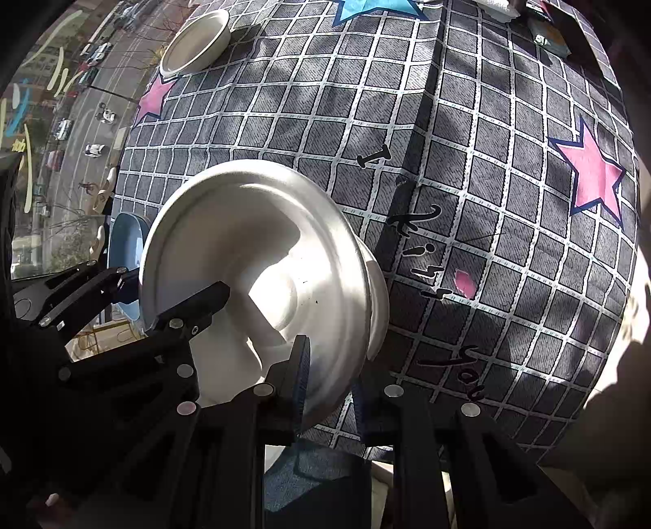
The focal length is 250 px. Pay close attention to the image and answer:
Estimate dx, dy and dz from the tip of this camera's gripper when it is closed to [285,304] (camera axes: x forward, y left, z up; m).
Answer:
(0.020, 0.027, 0.020)

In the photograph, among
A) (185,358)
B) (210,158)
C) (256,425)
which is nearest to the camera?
(256,425)

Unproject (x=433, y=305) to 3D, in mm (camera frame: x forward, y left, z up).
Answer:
(183, -82, -22)

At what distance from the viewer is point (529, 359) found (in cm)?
15.6

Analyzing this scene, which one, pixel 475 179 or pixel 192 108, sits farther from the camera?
pixel 192 108

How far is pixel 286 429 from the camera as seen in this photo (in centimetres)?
6.3

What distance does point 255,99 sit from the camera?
20.8 cm

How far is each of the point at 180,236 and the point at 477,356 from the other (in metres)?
0.238

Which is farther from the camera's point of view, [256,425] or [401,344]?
[401,344]

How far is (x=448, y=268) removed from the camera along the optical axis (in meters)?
0.176

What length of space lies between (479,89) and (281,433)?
0.906ft

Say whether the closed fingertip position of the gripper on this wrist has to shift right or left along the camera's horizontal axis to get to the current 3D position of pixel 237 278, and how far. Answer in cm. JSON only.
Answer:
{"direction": "left", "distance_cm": 6.0}

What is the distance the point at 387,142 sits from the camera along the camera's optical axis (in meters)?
0.177

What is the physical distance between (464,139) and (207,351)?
0.822ft

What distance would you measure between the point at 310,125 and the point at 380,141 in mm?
65

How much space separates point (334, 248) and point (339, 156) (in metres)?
0.129

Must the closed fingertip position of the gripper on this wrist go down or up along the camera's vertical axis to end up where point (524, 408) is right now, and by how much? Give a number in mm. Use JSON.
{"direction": "down", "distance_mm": 87}

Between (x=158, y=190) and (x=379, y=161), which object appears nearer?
(x=379, y=161)

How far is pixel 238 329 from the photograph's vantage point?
158mm

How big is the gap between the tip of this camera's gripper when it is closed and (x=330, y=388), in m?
0.035

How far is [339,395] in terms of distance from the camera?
0.311 ft

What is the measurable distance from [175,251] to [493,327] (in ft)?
0.791

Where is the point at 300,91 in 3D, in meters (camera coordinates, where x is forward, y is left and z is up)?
(0.194, 0.026, 0.179)

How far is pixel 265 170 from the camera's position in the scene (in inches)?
4.07

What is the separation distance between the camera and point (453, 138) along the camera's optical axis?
0.545ft

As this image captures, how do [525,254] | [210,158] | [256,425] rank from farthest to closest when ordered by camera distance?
[210,158], [525,254], [256,425]

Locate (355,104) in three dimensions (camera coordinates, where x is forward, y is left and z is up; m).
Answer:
(0.182, -0.024, 0.151)
